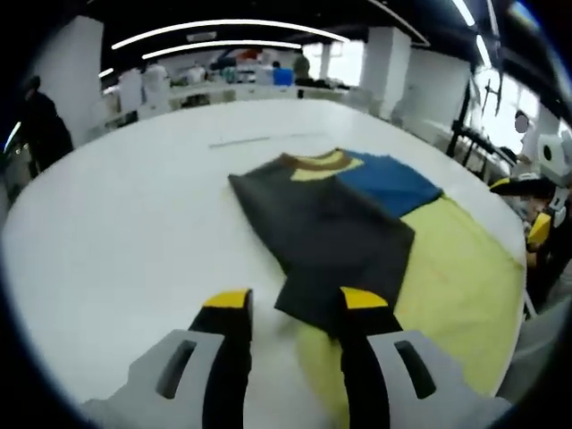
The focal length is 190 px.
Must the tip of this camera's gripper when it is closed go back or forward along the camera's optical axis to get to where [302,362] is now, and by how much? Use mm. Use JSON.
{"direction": "back", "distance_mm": 34}

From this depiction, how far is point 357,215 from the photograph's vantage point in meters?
0.198

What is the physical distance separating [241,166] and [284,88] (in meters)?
2.262

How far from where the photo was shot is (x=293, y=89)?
207.7 centimetres

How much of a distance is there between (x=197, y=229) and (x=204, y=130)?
35.8cm

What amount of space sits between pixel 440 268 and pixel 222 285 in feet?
0.689

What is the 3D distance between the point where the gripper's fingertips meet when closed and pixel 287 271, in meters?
0.011

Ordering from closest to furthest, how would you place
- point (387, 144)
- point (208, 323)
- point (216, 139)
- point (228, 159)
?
point (208, 323)
point (228, 159)
point (216, 139)
point (387, 144)

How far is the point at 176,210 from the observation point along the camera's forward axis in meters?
0.189

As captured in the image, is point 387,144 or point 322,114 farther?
point 322,114

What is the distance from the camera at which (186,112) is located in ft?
2.137

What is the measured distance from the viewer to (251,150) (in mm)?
324

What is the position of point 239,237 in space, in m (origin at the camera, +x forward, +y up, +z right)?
(0.170, -0.026, -0.050)

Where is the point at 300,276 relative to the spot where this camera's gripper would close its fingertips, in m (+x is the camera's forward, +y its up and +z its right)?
(0.003, 0.004, 0.008)

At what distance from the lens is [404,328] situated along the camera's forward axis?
4.17 inches

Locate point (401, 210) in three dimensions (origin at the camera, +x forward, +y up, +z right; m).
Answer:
(0.215, -0.001, 0.138)

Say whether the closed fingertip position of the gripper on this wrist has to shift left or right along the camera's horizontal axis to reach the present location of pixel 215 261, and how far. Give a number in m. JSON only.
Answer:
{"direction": "left", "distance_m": 0.063}

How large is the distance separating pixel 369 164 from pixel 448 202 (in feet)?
0.538

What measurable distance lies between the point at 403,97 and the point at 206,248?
17.402ft

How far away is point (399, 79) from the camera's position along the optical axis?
9.865 feet

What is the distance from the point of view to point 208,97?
3730mm

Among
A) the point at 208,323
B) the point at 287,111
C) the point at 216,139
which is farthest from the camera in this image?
the point at 287,111

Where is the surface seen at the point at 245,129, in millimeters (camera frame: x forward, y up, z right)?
(426, 197, -118)

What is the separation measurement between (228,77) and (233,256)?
6.054m

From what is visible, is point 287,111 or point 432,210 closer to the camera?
point 432,210

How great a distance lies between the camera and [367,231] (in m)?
0.181

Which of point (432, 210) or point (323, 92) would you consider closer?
point (432, 210)
